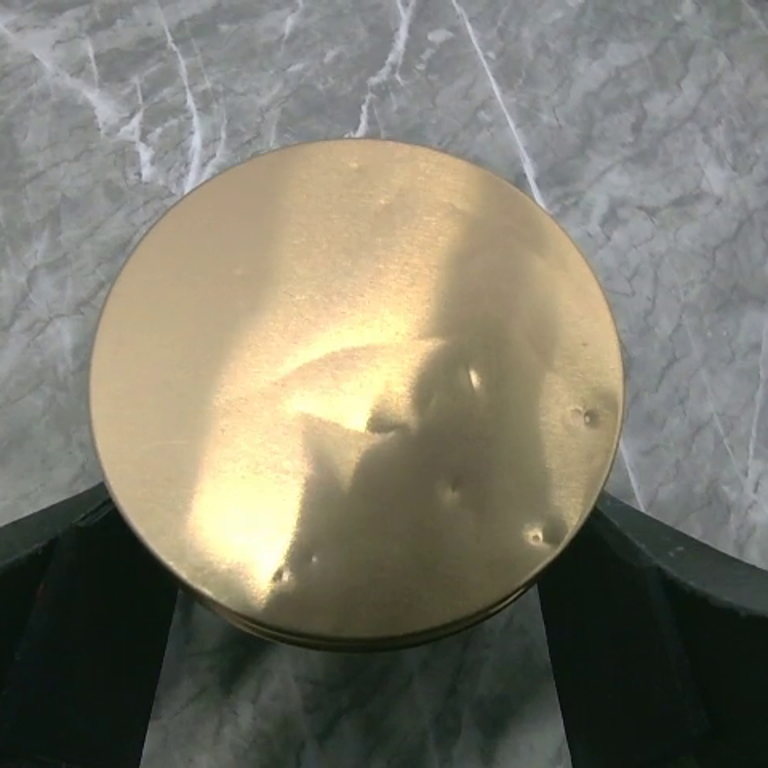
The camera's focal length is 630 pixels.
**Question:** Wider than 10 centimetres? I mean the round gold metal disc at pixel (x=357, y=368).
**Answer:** nope

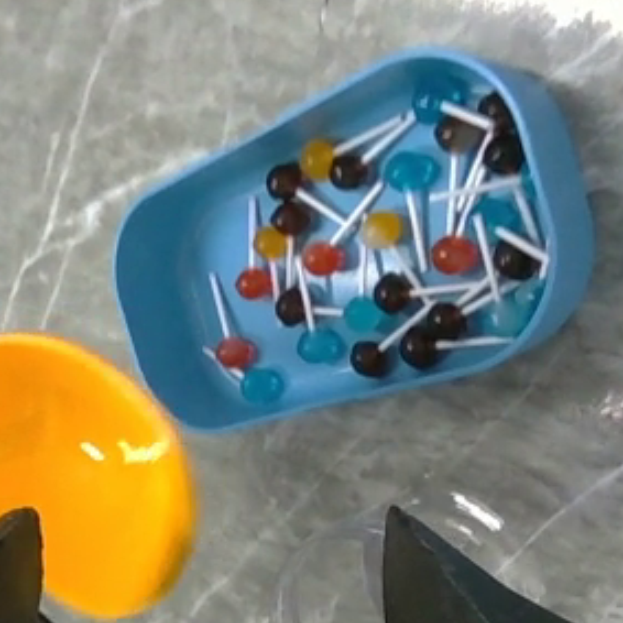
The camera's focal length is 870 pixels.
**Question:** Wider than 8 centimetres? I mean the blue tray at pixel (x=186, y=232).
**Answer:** yep

